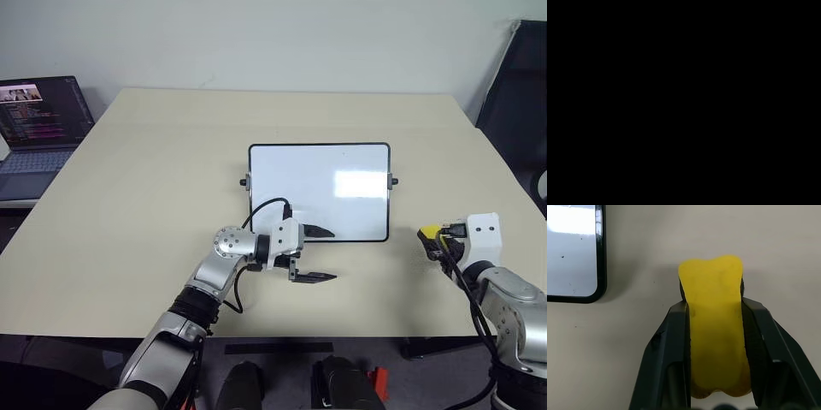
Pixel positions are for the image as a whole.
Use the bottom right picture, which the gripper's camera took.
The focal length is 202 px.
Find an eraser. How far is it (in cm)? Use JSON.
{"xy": [714, 333], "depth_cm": 8.7}
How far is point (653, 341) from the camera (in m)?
0.069
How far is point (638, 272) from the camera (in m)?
0.116
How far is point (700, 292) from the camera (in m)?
0.096
